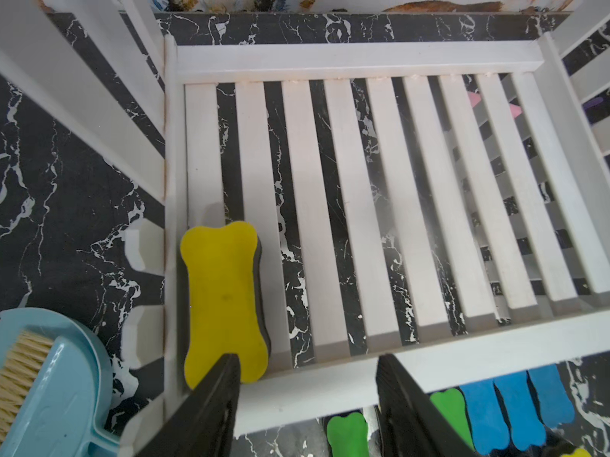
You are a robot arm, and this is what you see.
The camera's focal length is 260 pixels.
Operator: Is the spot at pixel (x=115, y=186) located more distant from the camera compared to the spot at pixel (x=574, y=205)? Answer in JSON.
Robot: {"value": true}
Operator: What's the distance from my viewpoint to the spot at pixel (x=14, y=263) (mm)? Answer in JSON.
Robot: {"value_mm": 254}
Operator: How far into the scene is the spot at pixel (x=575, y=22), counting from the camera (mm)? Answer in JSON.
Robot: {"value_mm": 171}
